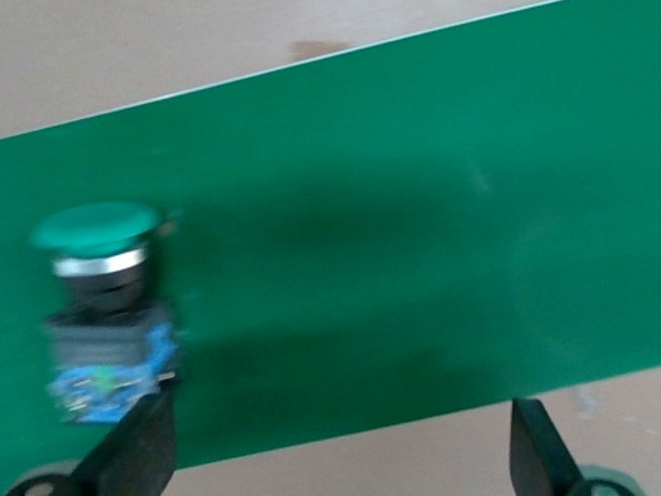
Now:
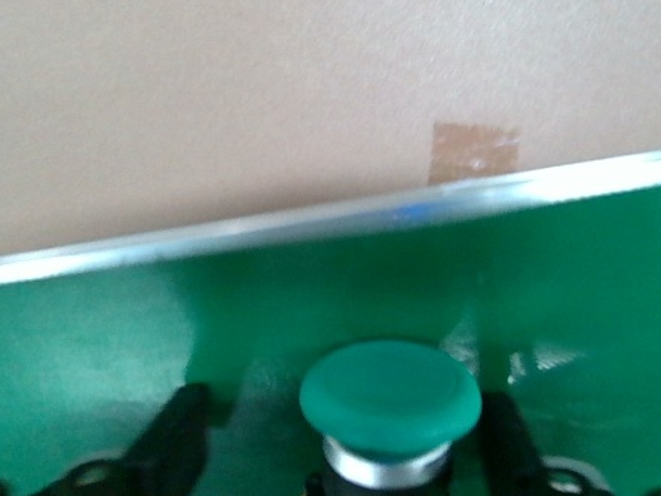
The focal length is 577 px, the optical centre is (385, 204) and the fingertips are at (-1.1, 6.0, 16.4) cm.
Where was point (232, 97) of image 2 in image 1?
[145, 32]
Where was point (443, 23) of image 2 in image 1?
out of view
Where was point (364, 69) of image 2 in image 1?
[237, 5]
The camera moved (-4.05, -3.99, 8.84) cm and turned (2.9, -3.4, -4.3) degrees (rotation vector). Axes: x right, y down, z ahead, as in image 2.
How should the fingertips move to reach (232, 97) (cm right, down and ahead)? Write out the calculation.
Same point in image 1: (145, 32)
Lens distortion: small
With the camera's turn undone = (145, 32) rotated by (-2.9, 3.4, 4.3) degrees = (199, 51)
Disparity in y = 51 - 97 = -46 px
Pixels from centre = 51 - 204 = -153 px
Depth = (focal length × move down - pixels from centre × move ahead) / disparity = (577 × (-3.99) - (-153) × 8.84) / (-46) = (-2302.23 - (-1352.52)) / (-46) = -949.71 / (-46) = 20.6 cm
Right of the camera = (x - centre x) × depth / focal length = (232 - 385) × 20.6 / 577 = -5.5 cm
Down from the camera = (y - centre y) × depth / focal length = (97 - 204) × 20.6 / 577 = -3.8 cm
From the fingertips = (right, down, depth) - fingertips = (-5.5, -3.8, 20.6) - (-1.1, 6.0, 16.4) = (-4.4, -9.8, 4.2) cm
If I closed now, would that point be between the fingertips? no
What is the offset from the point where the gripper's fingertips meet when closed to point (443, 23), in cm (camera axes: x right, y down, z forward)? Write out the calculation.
Same point in image 1: out of view, so can't triangulate
Depth ≈ 19.2 cm
Right of the camera = (x - centre x) × depth / focal length = (443 - 385) × 19.2 / 577 = 1.9 cm
Down from the camera = (y - centre y) × depth / focal length = (23 - 204) × 19.2 / 577 = -6.0 cm
From the fingertips = (right, down, depth) - fingertips = (1.9, -6.0, 19.2) - (-1.1, 6.0, 16.4) = (3.0, -12.0, 2.8) cm
If I closed now, would that point be between the fingertips? no
